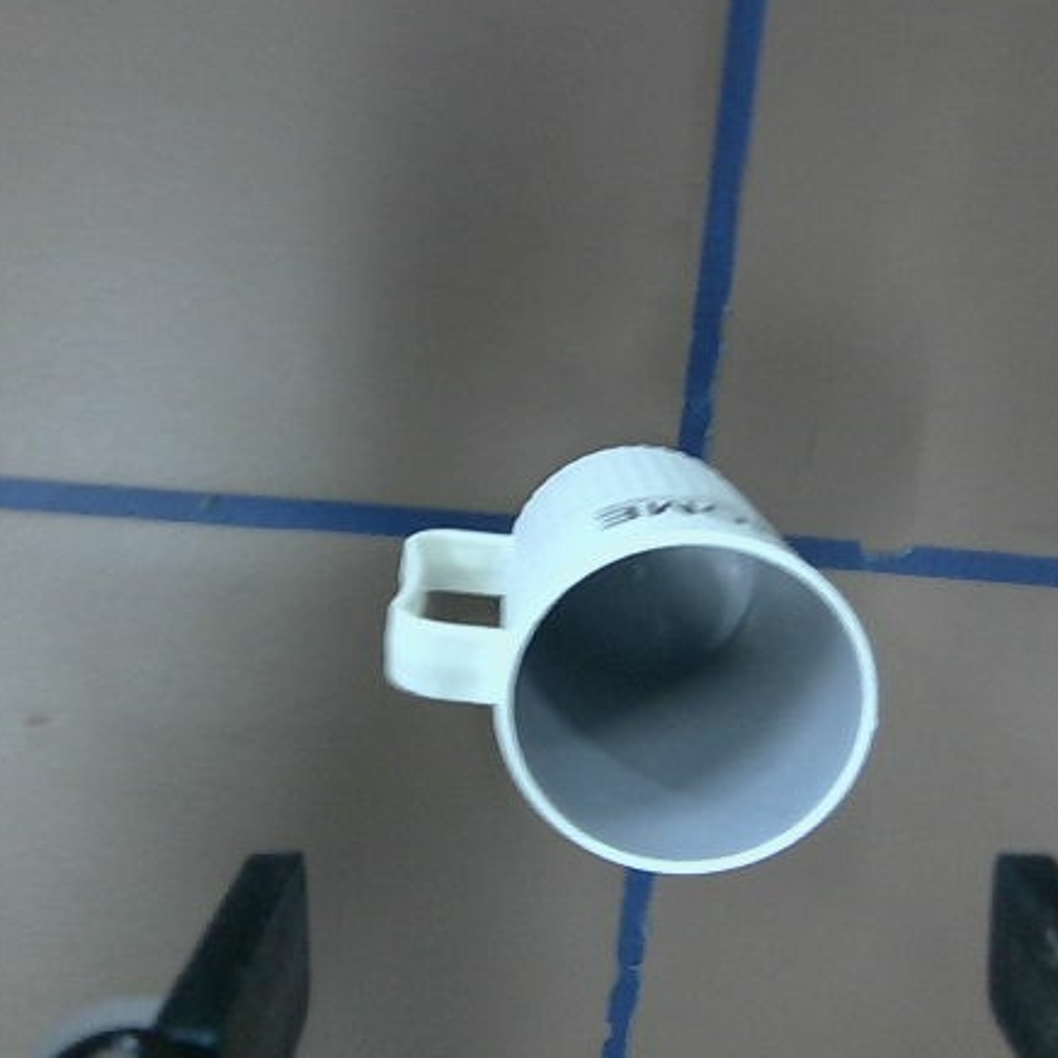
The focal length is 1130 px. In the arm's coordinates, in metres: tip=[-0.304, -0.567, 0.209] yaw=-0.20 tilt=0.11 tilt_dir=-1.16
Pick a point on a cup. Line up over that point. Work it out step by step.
Cup: pixel (673, 675)
Where the gripper would land: (552, 519)
Error right in the image ≈ 0.035 m
Error up in the image ≈ -0.044 m
Image right, in the arm's axes = (cos(yaw), sin(yaw)) = (cos(-0.20), sin(-0.20)) = (0.980, -0.199)
Image up, in the arm's axes = (-sin(yaw), cos(yaw)) = (0.199, 0.980)
Move = error right × image right + error up × image up = 0.035 × (0.980, -0.199) + (-0.044) × (0.199, 0.980) = (0.026, -0.050) m
Target = tip + move = (-0.304, -0.567) + (0.026, -0.050) = (-0.278, -0.617) m
Distance to move = √(0.026² + (-0.050)²) = 0.056 m
Lined up already (within 0.02 m)? 0.056 ≥ 0.02, so no
